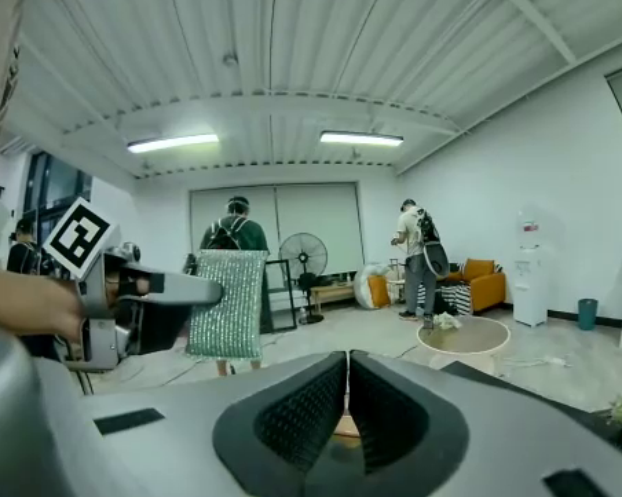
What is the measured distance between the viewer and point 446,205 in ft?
10.279

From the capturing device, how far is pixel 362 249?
4429 mm

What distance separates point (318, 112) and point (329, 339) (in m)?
2.790

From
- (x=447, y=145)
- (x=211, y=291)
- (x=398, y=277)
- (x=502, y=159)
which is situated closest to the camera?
(x=211, y=291)

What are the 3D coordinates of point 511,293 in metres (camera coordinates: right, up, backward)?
(2.658, -0.631, -1.968)

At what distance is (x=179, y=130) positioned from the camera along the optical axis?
2344 mm

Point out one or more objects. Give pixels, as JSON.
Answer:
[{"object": "knob", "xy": [344, 424]}]

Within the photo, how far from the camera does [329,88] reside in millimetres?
2032

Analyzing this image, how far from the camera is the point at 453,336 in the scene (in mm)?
1065

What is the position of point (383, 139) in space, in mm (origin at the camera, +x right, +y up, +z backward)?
(966, 1536, -2573)

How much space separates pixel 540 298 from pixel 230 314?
2857 mm

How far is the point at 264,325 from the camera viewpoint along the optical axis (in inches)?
121.05

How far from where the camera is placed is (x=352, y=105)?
2227 mm

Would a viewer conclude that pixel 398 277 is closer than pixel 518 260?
No

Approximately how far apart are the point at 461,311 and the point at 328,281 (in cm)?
249.4

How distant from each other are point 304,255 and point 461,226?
266.1 cm

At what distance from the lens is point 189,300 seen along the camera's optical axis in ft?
0.671

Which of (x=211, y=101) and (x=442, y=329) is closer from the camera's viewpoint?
(x=442, y=329)
